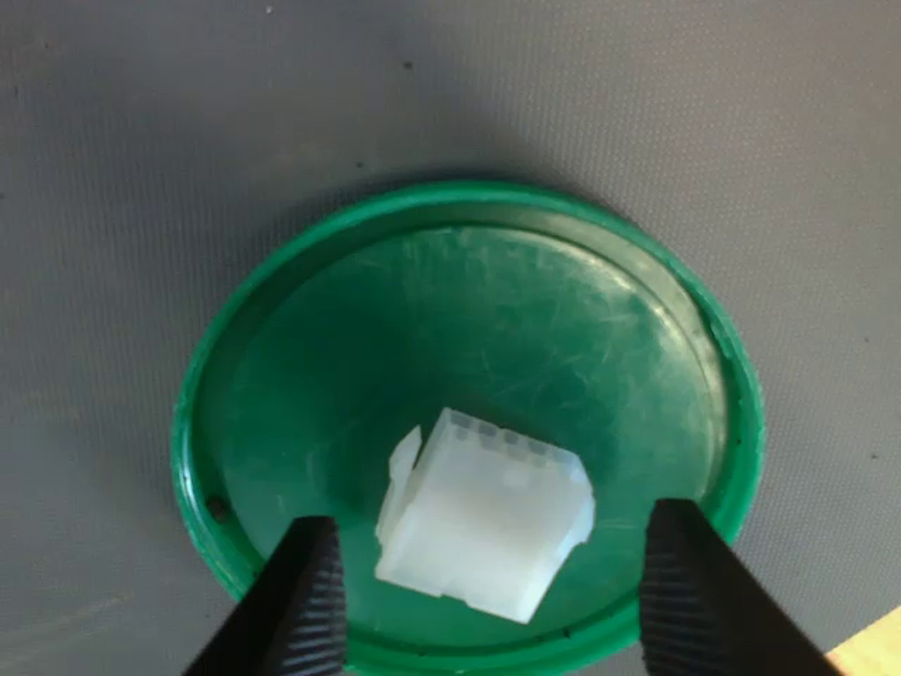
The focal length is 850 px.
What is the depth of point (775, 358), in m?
0.13
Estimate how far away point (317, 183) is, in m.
0.12
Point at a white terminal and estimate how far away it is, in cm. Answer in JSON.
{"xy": [486, 514], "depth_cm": 12.3}
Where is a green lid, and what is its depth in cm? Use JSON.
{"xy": [480, 309], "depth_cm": 12.1}
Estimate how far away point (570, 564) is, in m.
0.14
